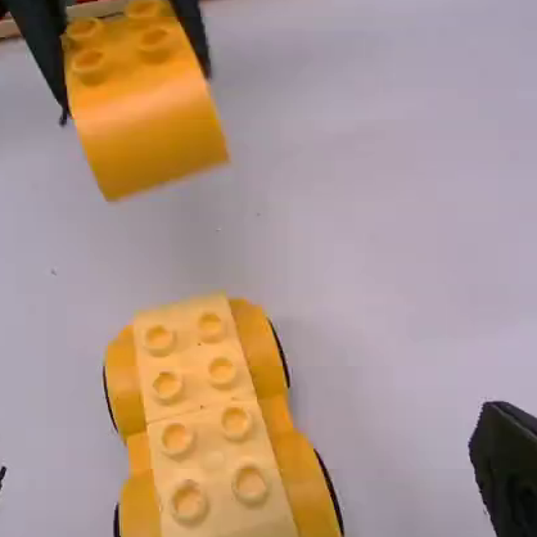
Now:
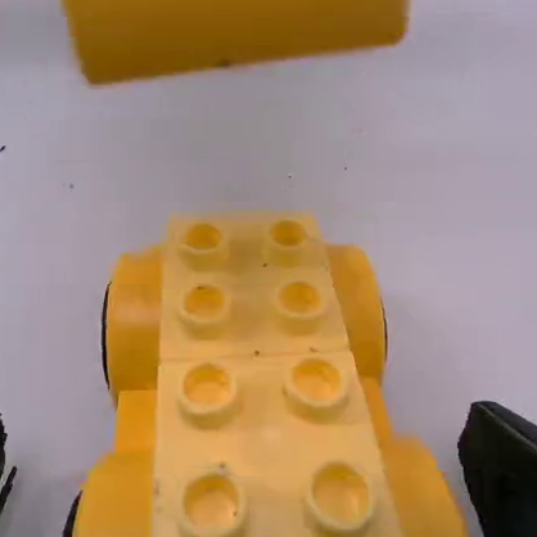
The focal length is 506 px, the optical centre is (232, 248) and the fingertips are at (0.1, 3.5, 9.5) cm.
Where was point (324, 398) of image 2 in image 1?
[239, 429]
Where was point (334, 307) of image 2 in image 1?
[242, 368]
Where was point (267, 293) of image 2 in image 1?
[202, 368]
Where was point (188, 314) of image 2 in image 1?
[157, 392]
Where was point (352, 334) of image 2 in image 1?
[257, 377]
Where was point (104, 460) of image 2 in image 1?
[127, 483]
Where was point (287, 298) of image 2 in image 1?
[213, 370]
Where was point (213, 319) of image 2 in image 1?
[172, 393]
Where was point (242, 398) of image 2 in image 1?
[195, 439]
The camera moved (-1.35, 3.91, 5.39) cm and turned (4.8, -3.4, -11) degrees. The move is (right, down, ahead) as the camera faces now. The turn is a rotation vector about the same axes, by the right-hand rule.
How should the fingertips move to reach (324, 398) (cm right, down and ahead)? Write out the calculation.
Match in image 1: (239, 429)
Lens distortion: small
Corrected for the turn = (239, 429) rotated by (-4.8, 3.4, 11) degrees = (230, 479)
Shift in x = 230 - 324 = -94 px
Pixels from centre = 230 - 232 = -2 px
Depth = (focal length · move right - pixels from centre · move ahead) / shift = (506 · (-1.35) - (-2) · 5.39) / (-94) = (-683.1 - (-10.78)) / (-94) = -672.32 / (-94) = 7.2 cm
Right of the camera = (x - centre x) · depth / focal length = (324 - 232) · 7.2 / 506 = 1.3 cm
Down from the camera = (y - centre y) · depth / focal length = (398 - 248) · 7.2 / 506 = 2.1 cm
Offset = (right, down, depth) - fingertips = (1.3, 2.1, 7.2) - (0.1, 3.5, 9.5) = (1.2, -1.4, -2.3) cm
Between the fingers? no
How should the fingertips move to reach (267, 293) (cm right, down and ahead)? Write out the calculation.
Match in image 1: (202, 368)
Lens distortion: small
Corrected for the turn = (202, 368) rotated by (-4.8, 3.4, 11) degrees = (205, 408)
Shift in y = 408 - 293 = 115 px
Pixels from centre = 408 - 248 = 160 px
Depth = (focal length · move down - pixels from centre · move ahead) / shift = (506 · 3.91 - 160 · 5.39) / 115 = (1978.46 - 862.4) / 115 = 1116.06 / 115 = 9.7 cm
Right of the camera = (x - centre x) · depth / focal length = (267 - 232) · 9.7 / 506 = 0.7 cm
Down from the camera = (y - centre y) · depth / focal length = (293 - 248) · 9.7 / 506 = 0.9 cm
Offset = (right, down, depth) - fingertips = (0.7, 0.9, 9.7) - (0.1, 3.5, 9.5) = (0.6, -2.6, 0.2) cm
Between the fingers? no
